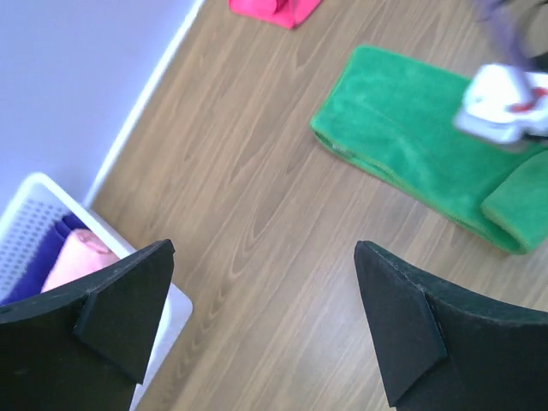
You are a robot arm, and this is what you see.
- Is the target, the green towel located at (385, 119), left or right of where the fingers are?
= right
